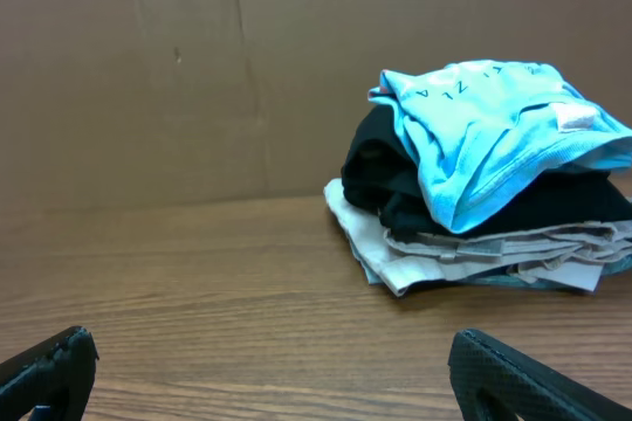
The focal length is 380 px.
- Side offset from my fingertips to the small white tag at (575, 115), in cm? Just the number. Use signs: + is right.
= 23
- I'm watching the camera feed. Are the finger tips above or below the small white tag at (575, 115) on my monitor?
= below
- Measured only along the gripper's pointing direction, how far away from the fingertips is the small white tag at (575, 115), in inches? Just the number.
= 9
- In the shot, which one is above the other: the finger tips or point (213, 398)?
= the finger tips
